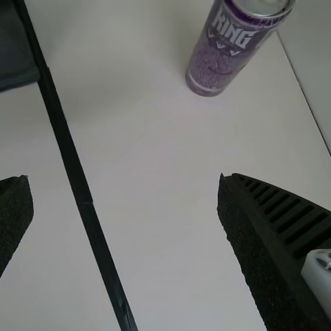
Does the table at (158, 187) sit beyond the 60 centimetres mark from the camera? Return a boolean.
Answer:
false
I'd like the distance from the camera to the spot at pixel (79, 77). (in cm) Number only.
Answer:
32.3
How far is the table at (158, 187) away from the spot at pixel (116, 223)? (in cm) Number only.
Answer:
6.4
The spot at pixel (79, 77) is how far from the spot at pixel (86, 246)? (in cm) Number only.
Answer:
20.2
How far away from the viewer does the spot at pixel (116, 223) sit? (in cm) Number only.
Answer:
30.9
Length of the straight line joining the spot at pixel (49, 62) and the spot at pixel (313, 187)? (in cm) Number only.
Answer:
35.7
